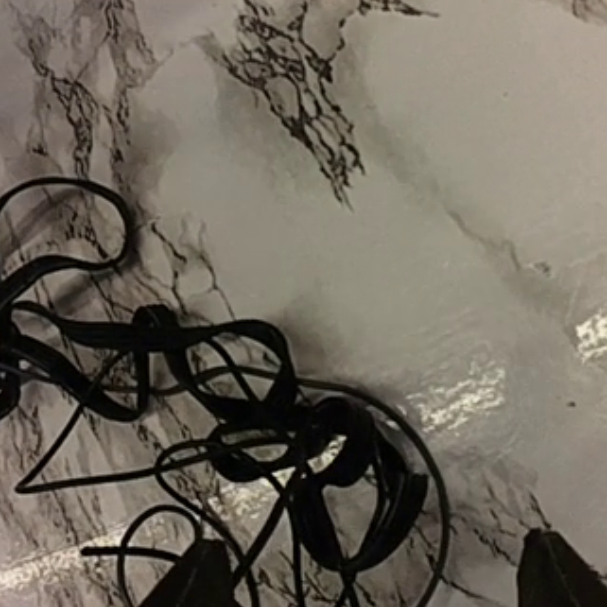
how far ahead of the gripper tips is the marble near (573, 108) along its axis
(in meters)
Around 0.098 meters to go.

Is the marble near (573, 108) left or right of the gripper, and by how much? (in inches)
It comes to 2.0 inches to the right.

